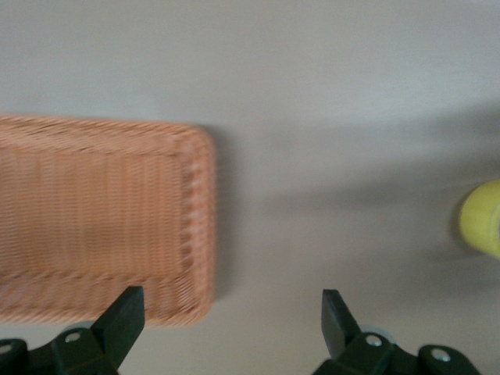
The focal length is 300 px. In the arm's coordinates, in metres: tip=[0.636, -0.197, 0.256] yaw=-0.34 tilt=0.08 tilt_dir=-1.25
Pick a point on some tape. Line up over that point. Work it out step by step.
Tape: pixel (484, 219)
Going straight down, the gripper lands at: (235, 209)
Error right in the image ≈ 0.320 m
Error up in the image ≈ -0.014 m
Image right, in the arm's axes = (cos(yaw), sin(yaw)) = (cos(-0.34), sin(-0.34)) = (0.943, -0.333)
Image up, in the arm's axes = (-sin(yaw), cos(yaw)) = (0.333, 0.943)
Move = error right × image right + error up × image up = 0.320 × (0.943, -0.333) + (-0.014) × (0.333, 0.943) = (0.297, -0.120) m
Goal = tip + move = (0.636, -0.197) + (0.297, -0.120) = (0.933, -0.317) m
Distance to move = √(0.297² + (-0.120)²) = 0.320 m
Lined up already (within 0.02 m)? 0.320 ≥ 0.02, so no
